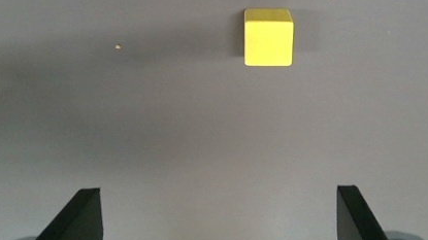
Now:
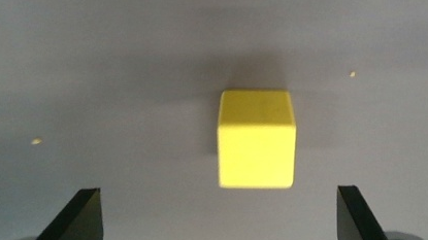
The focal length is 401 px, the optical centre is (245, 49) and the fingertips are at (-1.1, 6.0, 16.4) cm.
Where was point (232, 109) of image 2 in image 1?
[252, 15]
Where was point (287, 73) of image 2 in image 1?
out of view
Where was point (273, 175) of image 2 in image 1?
[279, 57]
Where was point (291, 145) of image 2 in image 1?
[290, 35]
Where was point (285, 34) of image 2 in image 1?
out of view
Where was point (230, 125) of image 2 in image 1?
[252, 21]
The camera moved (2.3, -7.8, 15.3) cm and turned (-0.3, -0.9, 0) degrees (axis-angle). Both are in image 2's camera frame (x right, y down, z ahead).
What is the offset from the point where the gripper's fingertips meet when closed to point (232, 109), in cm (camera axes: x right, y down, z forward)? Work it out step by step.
Same point in image 1: (252, 15)
Lens distortion: small
Corrected for the turn = (252, 15) rotated by (0.3, 0.9, 0) degrees = (258, 13)
Shift in y = 13 - 109 = -96 px
Pixels from centre = 13 - 49 = -36 px
Depth = (focal length · move down - pixels from centre · move ahead) / shift = (401 · (-7.8) - (-36) · 15.3) / (-96) = (-3127.8 - (-550.8)) / (-96) = -2577 / (-96) = 26.8 cm
Right of the camera = (x - centre x) · depth / focal length = (232 - 245) · 26.8 / 401 = -0.9 cm
Down from the camera = (y - centre y) · depth / focal length = (109 - 49) · 26.8 / 401 = 4.0 cm
From the fingertips = (right, down, depth) - fingertips = (-0.9, 4.0, 26.8) - (-1.1, 6.0, 16.4) = (0.2, -2.0, 10.4) cm
Between the fingers? no
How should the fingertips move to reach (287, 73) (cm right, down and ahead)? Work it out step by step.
Same point in image 1: out of view, so can't triangulate
Depth by eye ≈ 28.9 cm
Right of the camera = (x - centre x) · depth / focal length = (287 - 245) · 28.9 / 401 = 3.0 cm
Down from the camera = (y - centre y) · depth / focal length = (73 - 49) · 28.9 / 401 = 1.7 cm
From the fingertips = (right, down, depth) - fingertips = (3.0, 1.7, 28.9) - (-1.1, 6.0, 16.4) = (4.1, -4.3, 12.5) cm
Between the fingers? no
